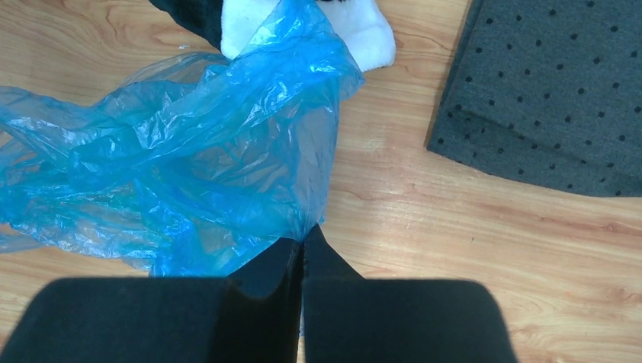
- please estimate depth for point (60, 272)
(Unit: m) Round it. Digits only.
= 0.32
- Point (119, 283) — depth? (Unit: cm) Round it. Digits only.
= 3
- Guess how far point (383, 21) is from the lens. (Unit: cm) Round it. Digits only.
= 24
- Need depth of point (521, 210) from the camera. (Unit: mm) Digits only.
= 274
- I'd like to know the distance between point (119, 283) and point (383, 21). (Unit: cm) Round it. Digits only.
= 25
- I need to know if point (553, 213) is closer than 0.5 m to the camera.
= yep
